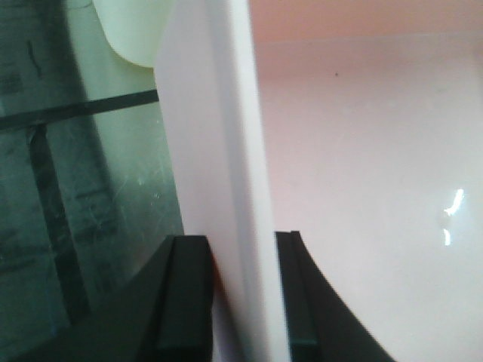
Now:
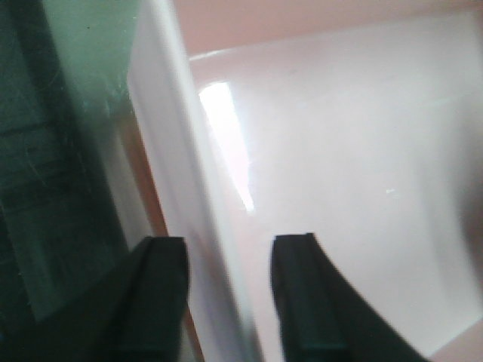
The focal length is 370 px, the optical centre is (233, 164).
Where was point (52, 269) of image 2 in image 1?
[104, 284]
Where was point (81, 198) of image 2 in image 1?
[123, 237]
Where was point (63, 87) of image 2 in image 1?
[112, 167]
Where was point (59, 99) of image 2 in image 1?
[110, 174]
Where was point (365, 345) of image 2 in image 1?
on the gripper
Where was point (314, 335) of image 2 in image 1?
on the gripper
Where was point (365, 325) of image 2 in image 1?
on the gripper
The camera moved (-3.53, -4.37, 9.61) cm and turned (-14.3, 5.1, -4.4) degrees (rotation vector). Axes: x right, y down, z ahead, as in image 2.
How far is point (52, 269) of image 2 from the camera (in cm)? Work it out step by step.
Match in image 1: (104, 284)
Lens distortion: small
With the camera's turn undone = (104, 284) rotated by (14.3, -5.1, 4.4) degrees = (67, 179)
Parallax in y = 179 - 269 = -90 px
Pixels from centre = 179 - 164 = 15 px
Depth = (focal length * move down - pixels from centre * move ahead) / parallax = (370 * (-4.37) - 15 * 9.61) / (-90) = (-1616.9 - 144.15) / (-90) = -1761.05 / (-90) = 19.6 cm
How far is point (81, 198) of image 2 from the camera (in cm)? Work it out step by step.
Match in image 1: (123, 237)
Lens distortion: small
With the camera's turn undone = (123, 237) rotated by (14.3, -5.1, 4.4) degrees = (86, 134)
Parallax in y = 134 - 198 = -64 px
Pixels from centre = 134 - 164 = -30 px
Depth = (focal length * move down - pixels from centre * move ahead) / parallax = (370 * (-4.37) - (-30) * 9.61) / (-64) = (-1616.9 - (-288.3)) / (-64) = -1328.6 / (-64) = 20.8 cm
